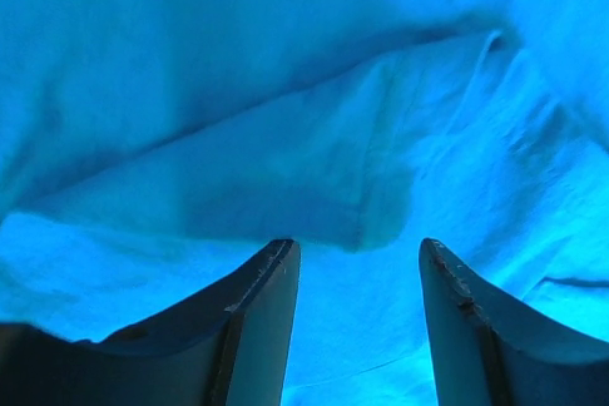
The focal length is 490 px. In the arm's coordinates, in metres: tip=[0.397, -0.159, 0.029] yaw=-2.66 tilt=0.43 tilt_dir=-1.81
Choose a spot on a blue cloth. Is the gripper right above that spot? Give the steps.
Blue cloth: at (359, 72)
Spot straight below the gripper: (348, 228)
Offset right in the picture ≈ 0.003 m
Offset up in the picture ≈ 0.051 m
Picture right, in the arm's axes = (cos(yaw), sin(yaw)) = (cos(-2.66), sin(-2.66)) = (-0.886, -0.463)
Picture up, in the arm's axes = (-sin(yaw), cos(yaw)) = (0.463, -0.886)
Move = offset right · picture right + offset up · picture up = 0.003 · (-0.886, -0.463) + 0.051 · (0.463, -0.886) = (0.021, -0.047) m
New position = tip + move = (0.397, -0.159) + (0.021, -0.047) = (0.418, -0.206) m
Distance to move = √(0.021² + (-0.047)²) = 0.051 m
Lined up (within 0.02 m)? 0.051 ≥ 0.02, so no
